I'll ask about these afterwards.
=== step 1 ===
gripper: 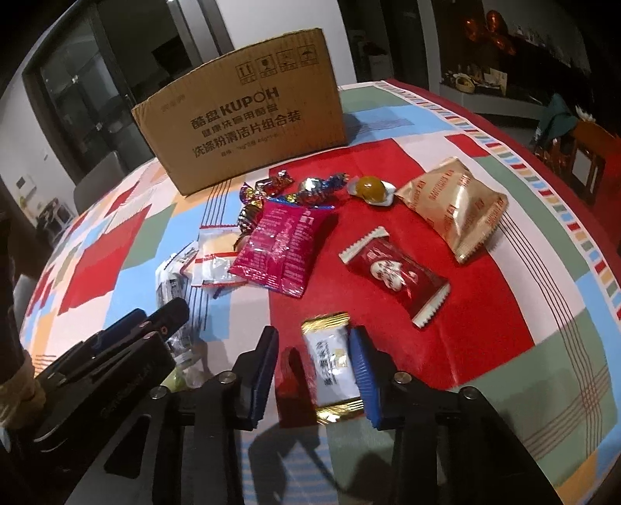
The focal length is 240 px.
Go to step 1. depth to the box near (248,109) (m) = 0.209
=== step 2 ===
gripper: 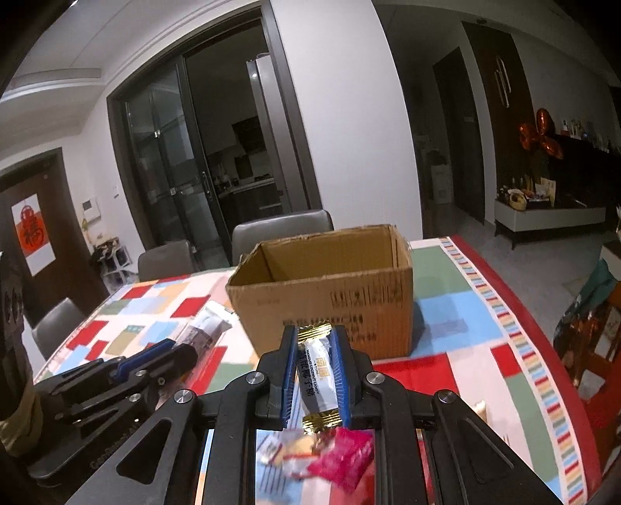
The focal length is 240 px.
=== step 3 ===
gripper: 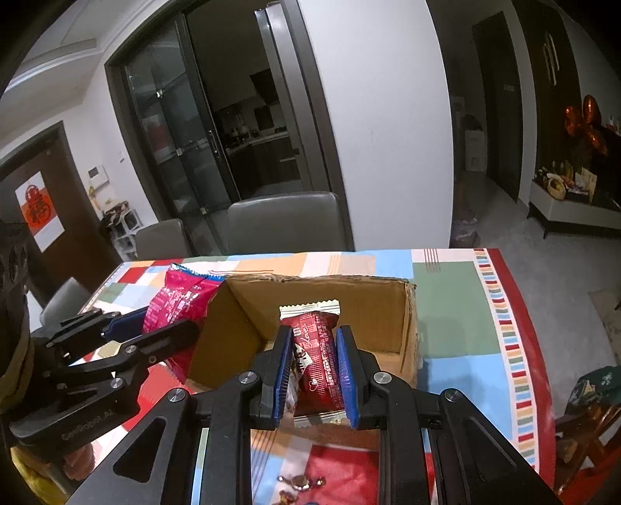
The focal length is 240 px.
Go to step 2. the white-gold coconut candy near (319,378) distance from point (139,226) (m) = 2.159
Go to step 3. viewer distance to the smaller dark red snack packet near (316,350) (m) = 0.111
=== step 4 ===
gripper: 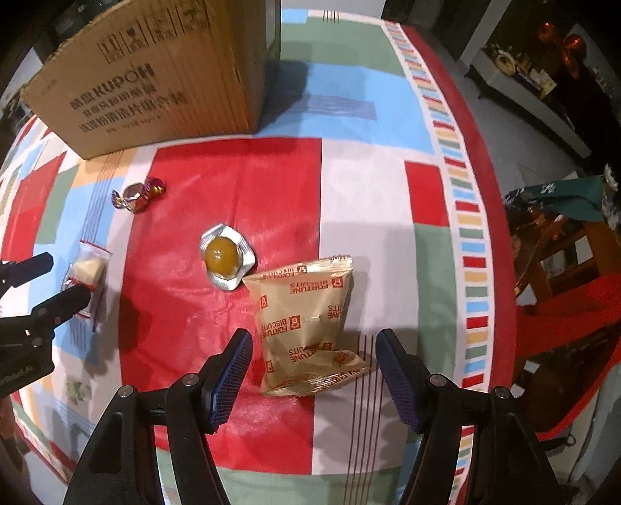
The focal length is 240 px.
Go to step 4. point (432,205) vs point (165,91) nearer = point (165,91)
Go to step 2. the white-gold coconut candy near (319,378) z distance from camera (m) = 0.108
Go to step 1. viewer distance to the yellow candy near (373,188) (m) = 0.182
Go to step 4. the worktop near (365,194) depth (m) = 0.172
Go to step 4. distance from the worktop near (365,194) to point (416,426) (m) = 0.154
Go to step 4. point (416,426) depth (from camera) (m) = 0.061
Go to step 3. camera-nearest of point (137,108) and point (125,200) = point (137,108)
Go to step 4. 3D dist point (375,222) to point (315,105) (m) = 0.128
